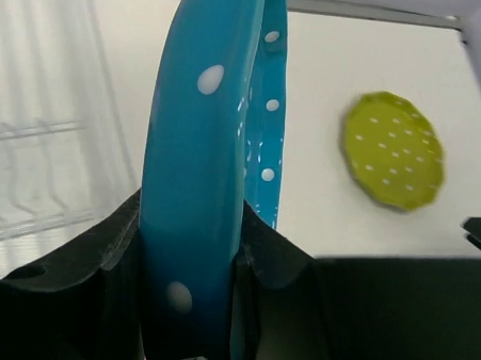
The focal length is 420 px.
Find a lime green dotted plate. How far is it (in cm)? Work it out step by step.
Pixel: (393, 147)
Edges: (351, 109), (437, 195)
Span in pixels = √((437 − 351)² + (195 − 109)²) = 122 px
Physical span ≈ 19.0 cm
Depth = focal length × physical span ÷ span in pixels = 420 × 19.0 ÷ 122 = 65.4 cm
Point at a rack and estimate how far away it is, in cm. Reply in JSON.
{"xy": [9, 48], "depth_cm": 50.4}
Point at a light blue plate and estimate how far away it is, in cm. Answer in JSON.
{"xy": [217, 118], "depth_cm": 10.2}
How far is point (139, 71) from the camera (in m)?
0.56
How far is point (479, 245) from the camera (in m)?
0.44
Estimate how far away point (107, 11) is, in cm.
56.9
